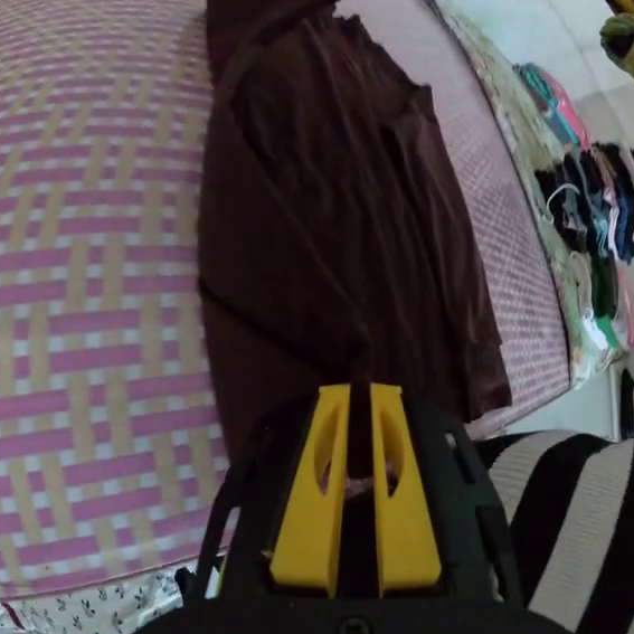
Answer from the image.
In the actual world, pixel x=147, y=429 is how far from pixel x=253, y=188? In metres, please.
0.239 metres
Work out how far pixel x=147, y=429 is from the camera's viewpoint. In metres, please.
0.219 metres
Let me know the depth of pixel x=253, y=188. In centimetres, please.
31.0 centimetres
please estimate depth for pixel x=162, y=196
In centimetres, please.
27.3 centimetres
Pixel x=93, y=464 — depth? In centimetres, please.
19.1 centimetres
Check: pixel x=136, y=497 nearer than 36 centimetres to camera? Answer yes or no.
Yes
